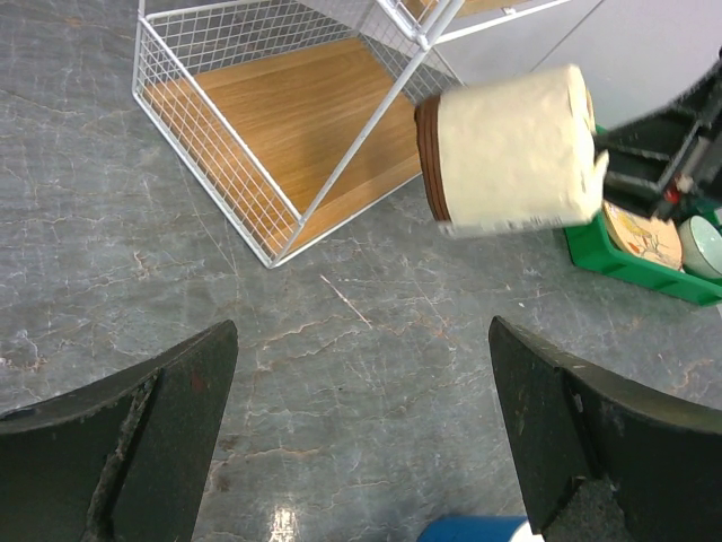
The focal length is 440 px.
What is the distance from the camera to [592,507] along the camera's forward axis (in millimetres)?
73

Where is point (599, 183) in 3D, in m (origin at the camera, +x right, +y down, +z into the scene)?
(0.160, -0.061, 0.302)

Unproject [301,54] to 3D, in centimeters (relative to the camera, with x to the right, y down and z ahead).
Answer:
(-7.4, -24.4, 49.2)

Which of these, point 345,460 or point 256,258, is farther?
point 256,258

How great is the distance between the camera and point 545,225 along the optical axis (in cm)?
32.6

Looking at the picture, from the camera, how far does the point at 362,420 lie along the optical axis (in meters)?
0.367

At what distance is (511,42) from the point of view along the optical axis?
632 millimetres

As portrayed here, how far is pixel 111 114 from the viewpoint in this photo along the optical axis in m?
0.368

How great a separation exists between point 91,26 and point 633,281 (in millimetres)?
731

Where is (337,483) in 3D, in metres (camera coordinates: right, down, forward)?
(-0.023, 0.162, 0.337)

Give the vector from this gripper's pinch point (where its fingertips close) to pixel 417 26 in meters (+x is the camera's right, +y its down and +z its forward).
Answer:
(0.024, -0.127, 0.044)

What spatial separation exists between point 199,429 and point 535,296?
489 millimetres

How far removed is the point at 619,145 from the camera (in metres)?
0.323

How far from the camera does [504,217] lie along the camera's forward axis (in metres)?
0.326

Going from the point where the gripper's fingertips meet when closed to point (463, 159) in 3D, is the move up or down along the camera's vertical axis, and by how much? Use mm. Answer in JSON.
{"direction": "up", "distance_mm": 98}

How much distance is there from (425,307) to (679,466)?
40.0 centimetres

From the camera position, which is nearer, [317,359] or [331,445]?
[331,445]

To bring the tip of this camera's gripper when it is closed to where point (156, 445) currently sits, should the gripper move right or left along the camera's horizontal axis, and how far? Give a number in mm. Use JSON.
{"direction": "left", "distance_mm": 46}

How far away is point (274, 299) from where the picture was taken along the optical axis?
0.372 metres

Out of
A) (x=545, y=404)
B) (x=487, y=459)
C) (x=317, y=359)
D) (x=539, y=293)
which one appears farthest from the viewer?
(x=539, y=293)

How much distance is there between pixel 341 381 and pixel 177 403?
27.0 centimetres

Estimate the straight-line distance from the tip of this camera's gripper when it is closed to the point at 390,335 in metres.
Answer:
0.269

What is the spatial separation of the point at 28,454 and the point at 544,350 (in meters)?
0.101

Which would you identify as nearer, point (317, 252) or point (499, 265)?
point (317, 252)

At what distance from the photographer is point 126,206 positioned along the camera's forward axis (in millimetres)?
344

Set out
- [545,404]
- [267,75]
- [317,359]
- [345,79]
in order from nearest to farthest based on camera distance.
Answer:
1. [545,404]
2. [317,359]
3. [267,75]
4. [345,79]

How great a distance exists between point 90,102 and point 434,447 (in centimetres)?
41.6
